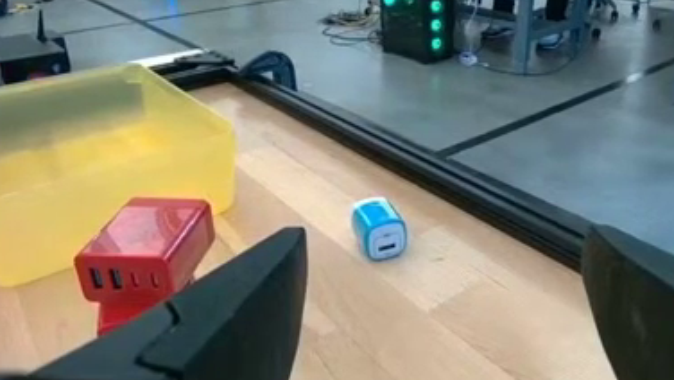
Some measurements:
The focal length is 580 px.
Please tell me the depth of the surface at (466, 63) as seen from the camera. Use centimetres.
339.3 cm

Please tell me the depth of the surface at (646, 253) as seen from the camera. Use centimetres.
8.6 cm

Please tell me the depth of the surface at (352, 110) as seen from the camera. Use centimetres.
285.7 cm

